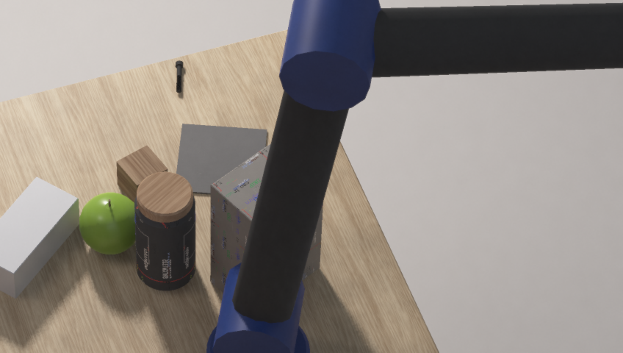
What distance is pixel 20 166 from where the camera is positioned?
10.875ft

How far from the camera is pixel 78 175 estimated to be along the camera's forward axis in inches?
130.28

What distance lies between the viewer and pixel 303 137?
278.2 centimetres

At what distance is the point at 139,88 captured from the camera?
3392 mm

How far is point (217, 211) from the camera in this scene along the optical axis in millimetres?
3109

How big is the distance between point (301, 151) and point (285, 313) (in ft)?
0.939

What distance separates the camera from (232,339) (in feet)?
9.964

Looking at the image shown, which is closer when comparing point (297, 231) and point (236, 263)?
point (297, 231)

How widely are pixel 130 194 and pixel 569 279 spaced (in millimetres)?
911

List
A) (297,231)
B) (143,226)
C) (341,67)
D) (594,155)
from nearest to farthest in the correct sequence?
1. (341,67)
2. (297,231)
3. (143,226)
4. (594,155)

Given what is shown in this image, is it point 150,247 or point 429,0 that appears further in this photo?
point 429,0

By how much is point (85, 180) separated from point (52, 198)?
0.278 ft

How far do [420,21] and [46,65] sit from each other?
5.050ft

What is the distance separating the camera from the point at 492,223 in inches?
159.38

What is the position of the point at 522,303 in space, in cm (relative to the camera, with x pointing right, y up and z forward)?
(28.8, -17.3, 396.4)

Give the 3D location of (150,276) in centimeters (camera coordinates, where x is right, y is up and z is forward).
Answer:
(-17.6, -10.9, 319.0)

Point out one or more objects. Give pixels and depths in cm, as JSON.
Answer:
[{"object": "bolt", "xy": [178, 76], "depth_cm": 339.5}, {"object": "jar", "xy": [165, 231], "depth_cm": 312.0}]

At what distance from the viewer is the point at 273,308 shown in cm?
300.9
